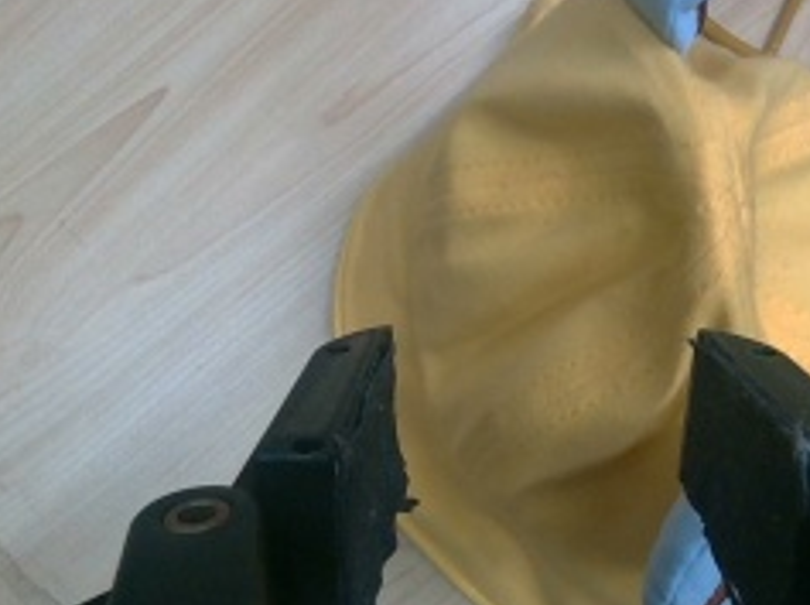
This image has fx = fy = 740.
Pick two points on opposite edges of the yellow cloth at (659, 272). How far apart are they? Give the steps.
Actual size ≈ 17.9 cm
Edge pixels: (462, 588), (788, 66)
Apparent size = sqrt((788 - 462)^2 + (588 - 66)^2) = 615 px
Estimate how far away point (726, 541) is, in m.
0.093
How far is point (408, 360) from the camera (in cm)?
23.8
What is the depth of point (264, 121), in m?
0.281
